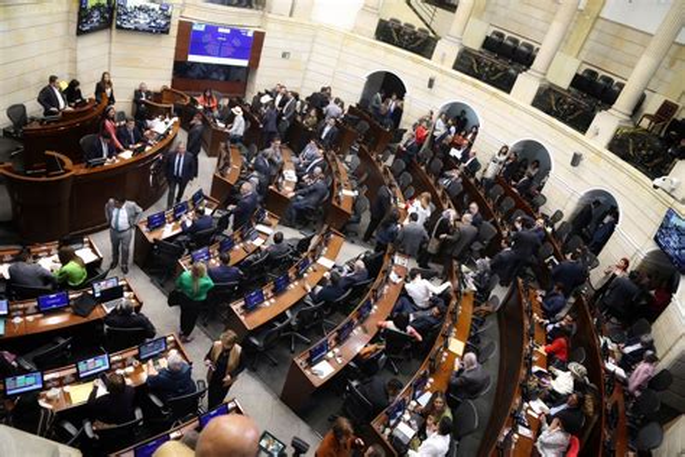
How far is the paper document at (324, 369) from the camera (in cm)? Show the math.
Endpoints: (314, 375), (328, 362)
True size: about 26.6 cm
Apparent size = sqrt((328 - 314)^2 + (375 - 362)^2) = 19 px
Focal length: about 540 px
Distance = focal length * true size / apparent size = 540 * 26.6 / 19 = 756.0 cm
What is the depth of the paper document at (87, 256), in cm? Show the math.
Endpoints: (75, 251), (99, 258)
True size: about 38.0 cm
Apparent size = sqrt((99 - 75)^2 + (258 - 251)^2) = 25 px
Distance = focal length * true size / apparent size = 540 * 38.0 / 25 = 820.8 cm
